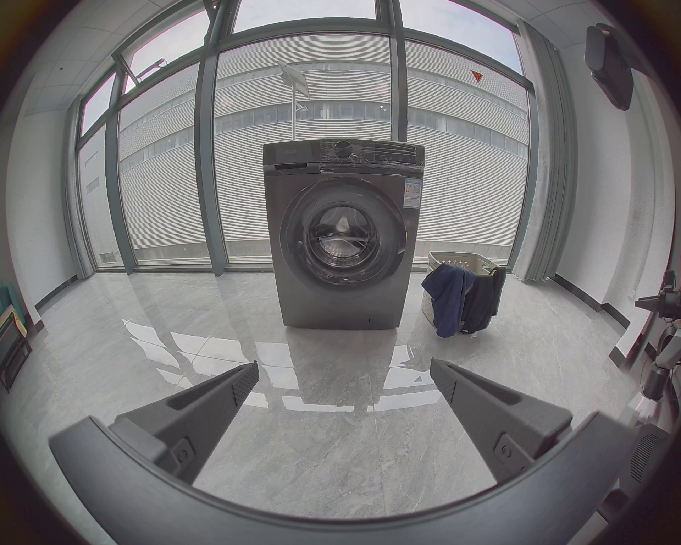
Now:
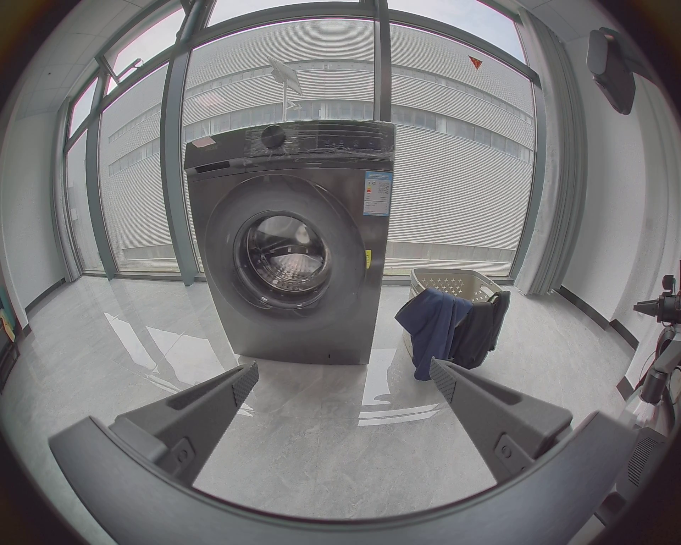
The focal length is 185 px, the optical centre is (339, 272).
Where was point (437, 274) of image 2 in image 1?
[448, 256]
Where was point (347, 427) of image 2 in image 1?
[388, 376]
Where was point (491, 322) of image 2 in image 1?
[492, 290]
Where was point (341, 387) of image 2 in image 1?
[379, 345]
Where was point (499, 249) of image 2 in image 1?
[498, 242]
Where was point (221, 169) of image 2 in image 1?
[298, 168]
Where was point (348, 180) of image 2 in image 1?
[394, 183]
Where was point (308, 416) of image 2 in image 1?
[358, 367]
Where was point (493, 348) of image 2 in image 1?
[495, 314]
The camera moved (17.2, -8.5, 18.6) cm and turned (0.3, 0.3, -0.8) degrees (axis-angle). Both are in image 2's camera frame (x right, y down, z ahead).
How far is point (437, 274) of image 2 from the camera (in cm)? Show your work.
In image 1: (448, 256)
Lens distortion: too large to triangulate
Estimated depth ≈ 79.0 cm
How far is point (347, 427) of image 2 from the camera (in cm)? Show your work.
In image 1: (388, 376)
Lens distortion: too large to triangulate
Estimated depth ≈ 48.4 cm
